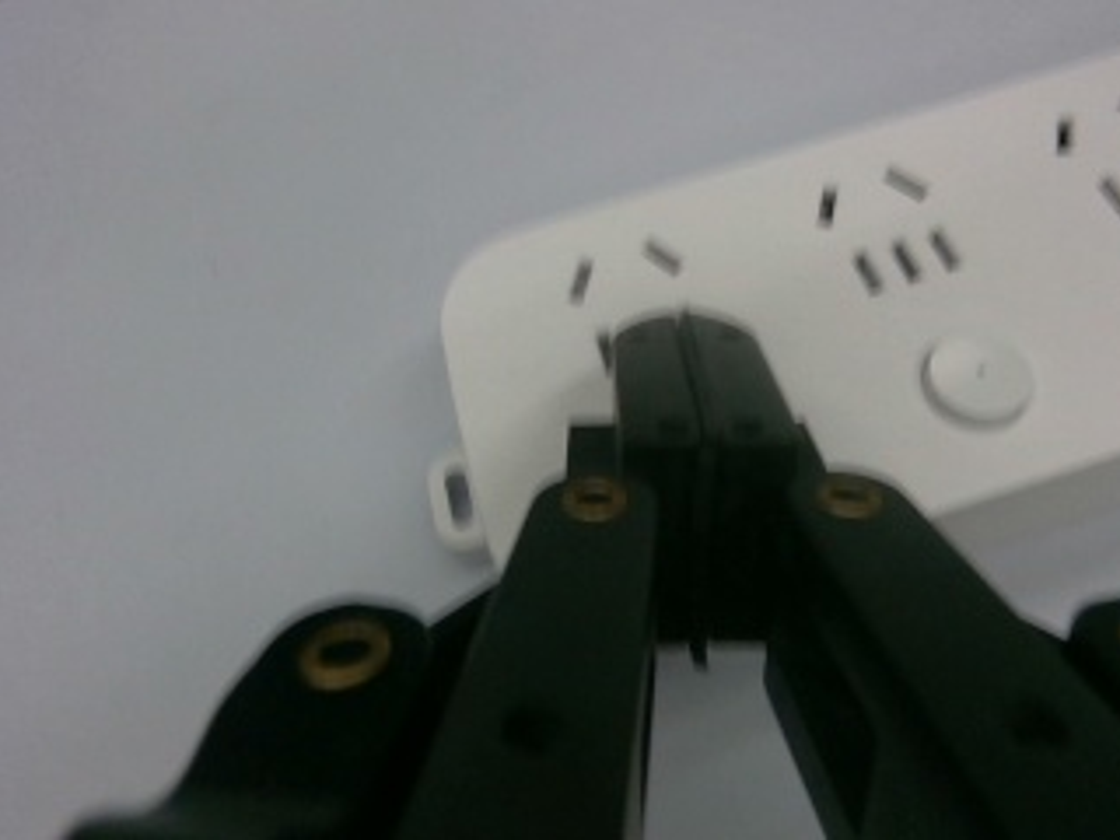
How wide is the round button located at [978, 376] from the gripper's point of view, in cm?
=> about 1.5 centimeters
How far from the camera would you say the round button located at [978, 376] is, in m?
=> about 0.109 meters
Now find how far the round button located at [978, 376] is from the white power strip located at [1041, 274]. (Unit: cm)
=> about 2.2 centimeters
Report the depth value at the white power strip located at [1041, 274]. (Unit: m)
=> about 0.116 meters
